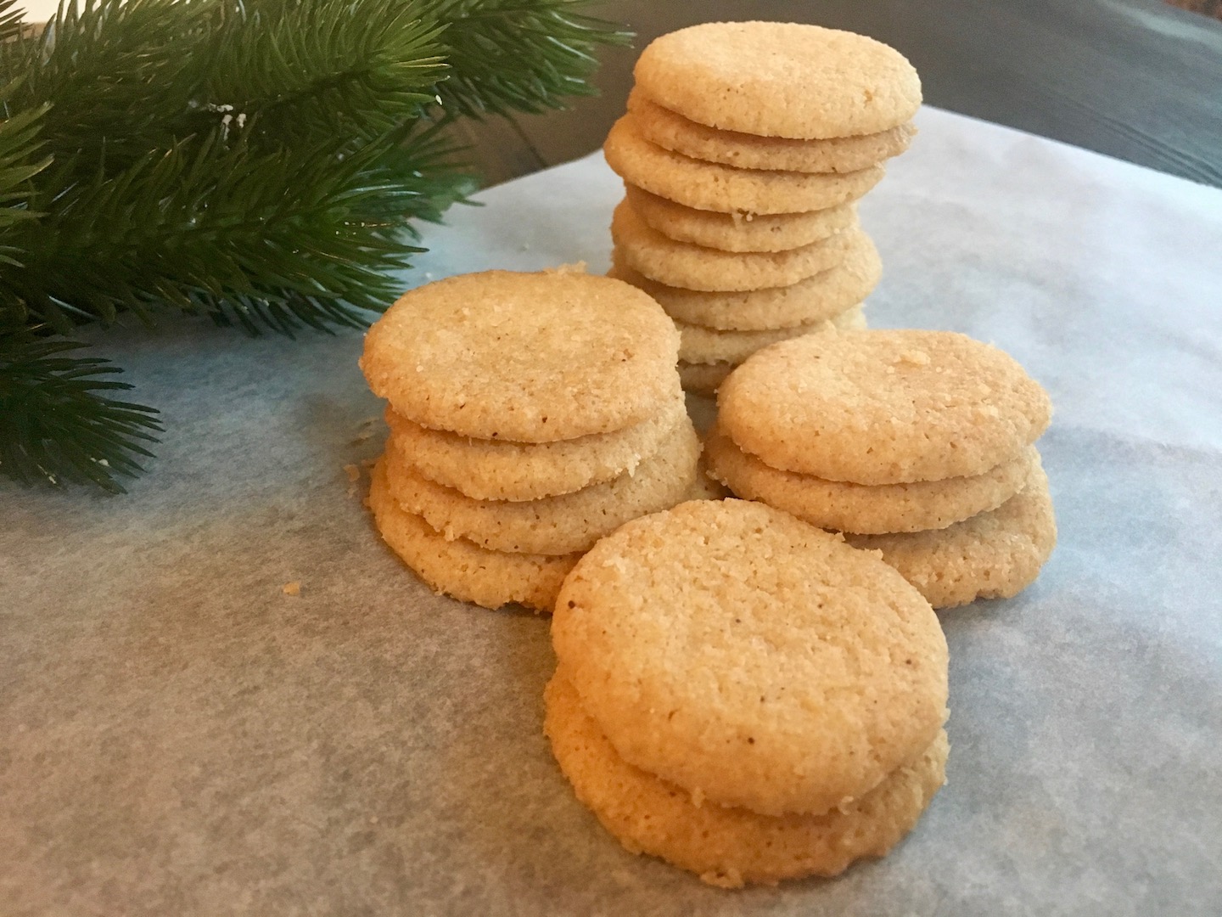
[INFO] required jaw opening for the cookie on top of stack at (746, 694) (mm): 51
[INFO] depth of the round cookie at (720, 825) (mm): 161
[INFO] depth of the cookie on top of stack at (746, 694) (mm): 161
